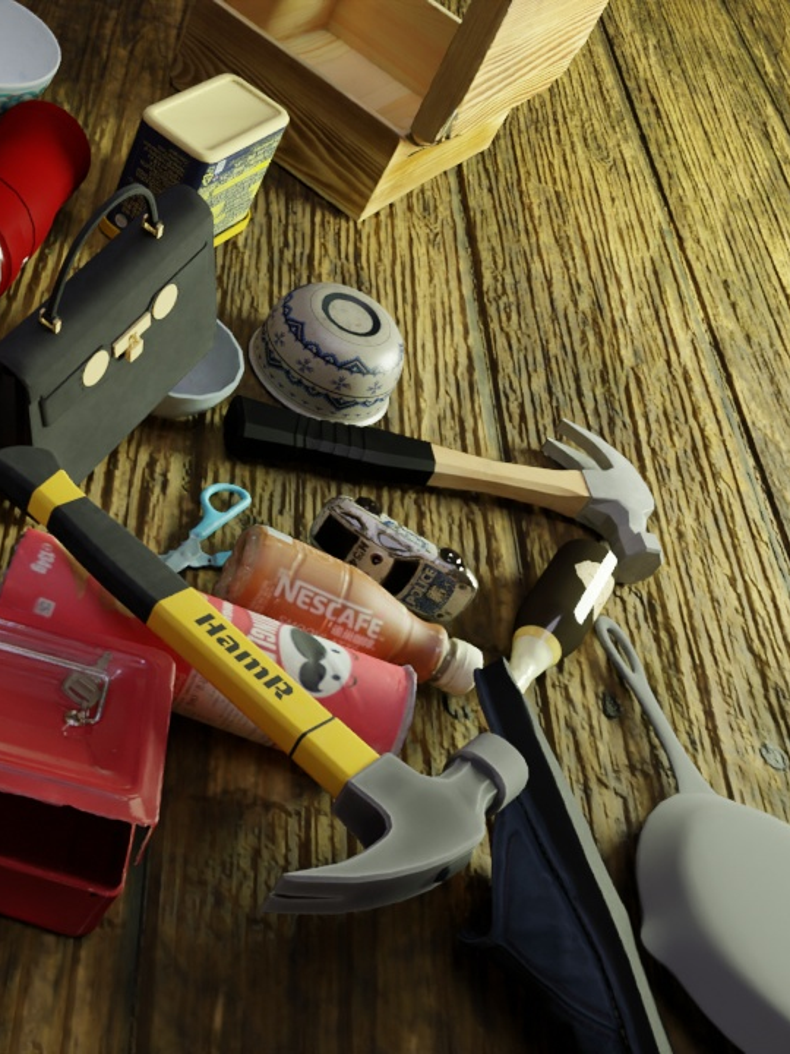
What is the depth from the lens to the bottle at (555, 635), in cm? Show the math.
Opposite edges: (608, 545), (488, 725)
Real span across the line of sight: about 14.0 cm
Apparent span = sqrt((608 - 488)^2 + (725 - 545)^2) = 216 px
Focal length: about 1340 px
Distance = focal length * real span / apparent span = 1340 * 14.0 / 216 = 86.9 cm
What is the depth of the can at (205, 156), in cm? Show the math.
Opposite edges: (235, 75), (159, 194)
Real span across the line of sight: about 10.9 cm
Apparent span = sqrt((235 - 159)^2 + (194 - 75)^2) = 141 px
Distance = focal length * real span / apparent span = 1340 * 10.9 / 141 = 103.6 cm
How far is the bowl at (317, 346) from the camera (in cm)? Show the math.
Opposite edges: (248, 354), (404, 354)
Real span across the line of sight: about 11.4 cm
Apparent span = 404 - 248 = 156 px
Distance = focal length * real span / apparent span = 1340 * 11.4 / 156 = 97.9 cm
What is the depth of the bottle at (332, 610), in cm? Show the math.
Opposite edges: (232, 552), (482, 667)
Real span across the line of sight: about 16.7 cm
Apparent span = sqrt((482 - 232)^2 + (667 - 552)^2) = 275 px
Distance = focal length * real span / apparent span = 1340 * 16.7 / 275 = 81.4 cm
